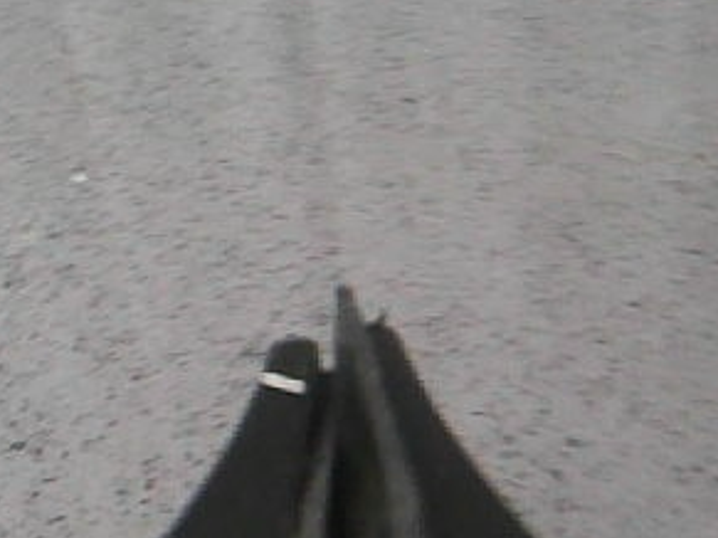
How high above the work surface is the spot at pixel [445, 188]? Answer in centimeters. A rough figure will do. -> Roughly 0 cm.
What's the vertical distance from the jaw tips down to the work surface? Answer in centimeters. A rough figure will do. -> Roughly 14 cm.
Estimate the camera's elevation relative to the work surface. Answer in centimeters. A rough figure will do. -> Roughly 22 cm.
